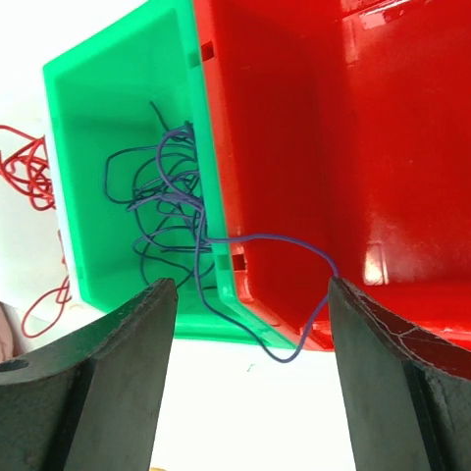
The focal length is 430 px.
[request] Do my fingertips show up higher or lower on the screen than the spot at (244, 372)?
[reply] In the camera image, the fingertips appear higher than the spot at (244, 372).
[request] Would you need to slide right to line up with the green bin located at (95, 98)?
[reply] No
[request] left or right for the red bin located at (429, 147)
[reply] Right.
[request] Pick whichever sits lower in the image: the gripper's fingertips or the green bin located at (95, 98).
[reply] The gripper's fingertips are lower in the image.
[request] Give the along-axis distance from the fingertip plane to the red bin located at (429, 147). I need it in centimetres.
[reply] Around 8 centimetres to go.
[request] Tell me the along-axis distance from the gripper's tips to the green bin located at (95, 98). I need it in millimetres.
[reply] The green bin located at (95, 98): 144 millimetres.
